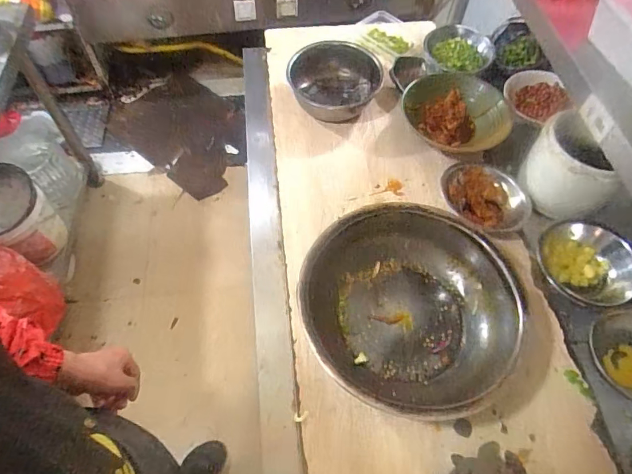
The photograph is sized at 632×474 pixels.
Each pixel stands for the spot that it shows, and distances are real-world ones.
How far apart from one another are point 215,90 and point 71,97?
2.229 feet

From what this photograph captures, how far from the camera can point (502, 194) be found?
0.869 m

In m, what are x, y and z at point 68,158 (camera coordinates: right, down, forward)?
(-0.943, -0.297, 1.618)

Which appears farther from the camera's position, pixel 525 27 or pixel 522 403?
pixel 525 27

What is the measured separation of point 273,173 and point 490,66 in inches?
23.45

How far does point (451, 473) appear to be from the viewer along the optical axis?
0.628 m

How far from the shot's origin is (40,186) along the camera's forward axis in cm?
149.2

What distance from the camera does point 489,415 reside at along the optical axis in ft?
2.206

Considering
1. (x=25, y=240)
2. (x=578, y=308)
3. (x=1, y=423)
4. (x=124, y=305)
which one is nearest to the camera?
(x=1, y=423)

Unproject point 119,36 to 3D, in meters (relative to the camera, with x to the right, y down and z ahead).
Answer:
(-0.831, -0.846, 1.810)

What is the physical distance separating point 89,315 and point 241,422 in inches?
26.74

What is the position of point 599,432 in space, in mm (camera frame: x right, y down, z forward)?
(424, 293, 679)

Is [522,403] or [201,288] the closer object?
[522,403]

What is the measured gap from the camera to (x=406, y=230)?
30.71 inches

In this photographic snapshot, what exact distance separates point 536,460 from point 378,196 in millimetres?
508

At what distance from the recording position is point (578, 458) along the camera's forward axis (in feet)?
2.149

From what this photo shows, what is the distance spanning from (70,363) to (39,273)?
0.974 m

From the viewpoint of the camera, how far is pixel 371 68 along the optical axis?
987mm

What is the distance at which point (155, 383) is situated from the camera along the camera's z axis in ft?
4.791

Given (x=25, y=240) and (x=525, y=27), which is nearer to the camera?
(x=525, y=27)

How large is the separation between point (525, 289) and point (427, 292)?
0.175 m

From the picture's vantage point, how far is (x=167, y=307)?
5.275ft

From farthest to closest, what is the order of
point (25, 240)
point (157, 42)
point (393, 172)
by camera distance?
1. point (157, 42)
2. point (25, 240)
3. point (393, 172)
